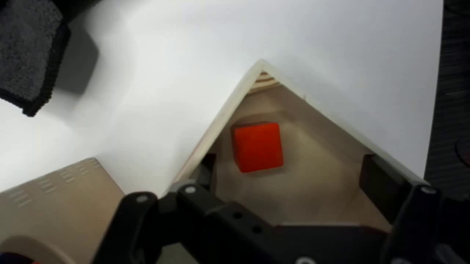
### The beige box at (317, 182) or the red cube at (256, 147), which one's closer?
The red cube sits closer.

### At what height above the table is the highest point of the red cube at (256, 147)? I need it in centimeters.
It reaches 2.6 cm.

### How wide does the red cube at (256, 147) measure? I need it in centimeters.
The red cube at (256, 147): about 3.3 cm.

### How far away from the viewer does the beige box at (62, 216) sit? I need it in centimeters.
13.0 cm or so.

